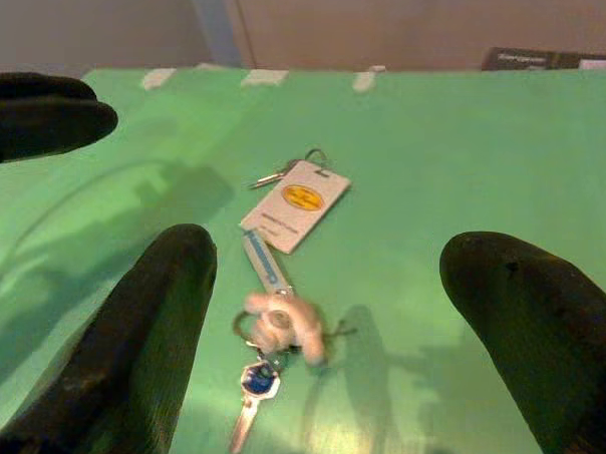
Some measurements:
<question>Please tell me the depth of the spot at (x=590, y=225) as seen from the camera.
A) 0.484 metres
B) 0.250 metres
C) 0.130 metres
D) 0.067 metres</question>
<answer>B</answer>
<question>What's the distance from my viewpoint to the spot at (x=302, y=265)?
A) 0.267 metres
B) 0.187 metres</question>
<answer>A</answer>
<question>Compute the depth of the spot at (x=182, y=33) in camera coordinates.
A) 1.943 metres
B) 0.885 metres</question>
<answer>B</answer>
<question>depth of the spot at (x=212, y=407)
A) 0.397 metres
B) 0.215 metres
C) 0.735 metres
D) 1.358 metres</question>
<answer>B</answer>
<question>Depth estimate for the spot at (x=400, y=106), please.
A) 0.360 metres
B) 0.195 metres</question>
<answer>A</answer>
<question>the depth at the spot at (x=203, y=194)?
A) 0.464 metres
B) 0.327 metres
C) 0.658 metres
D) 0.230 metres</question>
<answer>B</answer>
